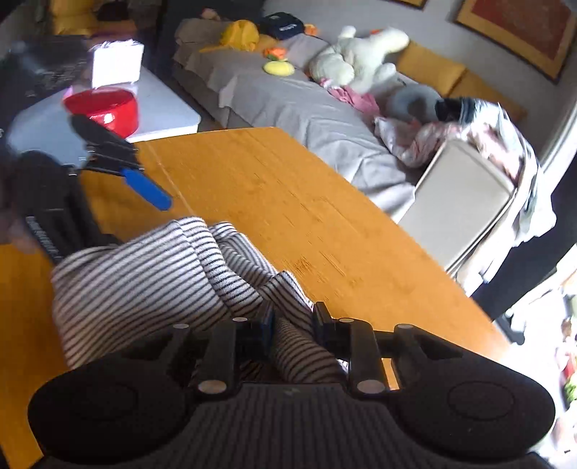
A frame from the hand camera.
Input: I'm wondering how far point (325, 90) is from point (389, 80). Report lengths in millimeters.
Output: 344 mm
Input: So how far away from us is the sofa @ (289, 105) in this picture? Report lengths in millimeters.
Output: 1008 mm
Input: point (168, 36) vs the red bowl, which is further away
Output: point (168, 36)
Input: Locate a plush toy with one point.
Output: (357, 61)
